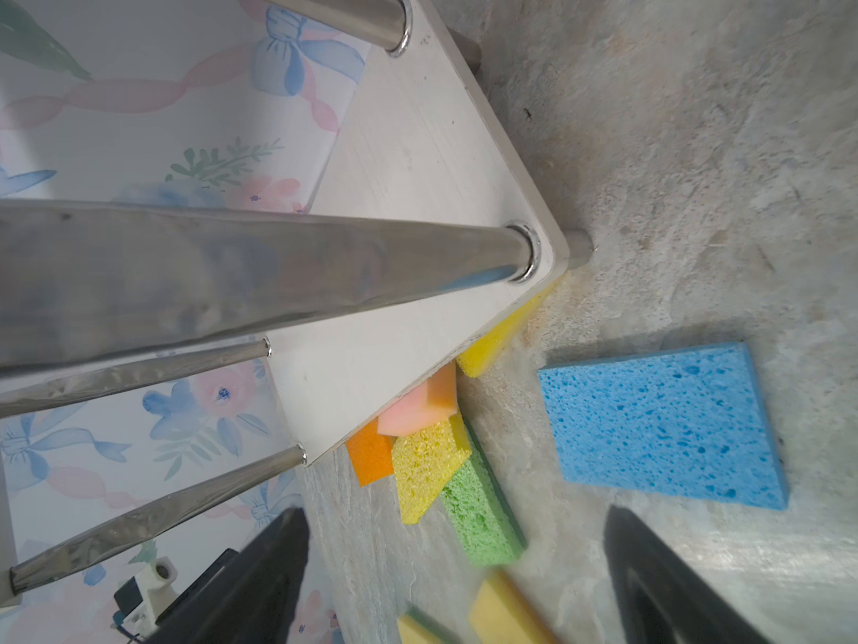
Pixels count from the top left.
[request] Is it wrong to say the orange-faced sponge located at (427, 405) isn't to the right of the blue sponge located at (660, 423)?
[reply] No.
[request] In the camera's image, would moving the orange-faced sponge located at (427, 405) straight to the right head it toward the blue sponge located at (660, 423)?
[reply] Yes.
